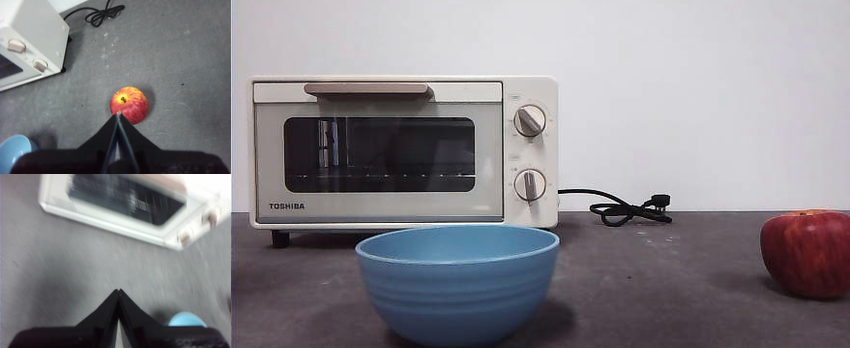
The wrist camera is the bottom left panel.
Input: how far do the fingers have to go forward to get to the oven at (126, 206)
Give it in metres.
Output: 0.245
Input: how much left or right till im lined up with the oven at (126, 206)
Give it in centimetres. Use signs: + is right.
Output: 1.5
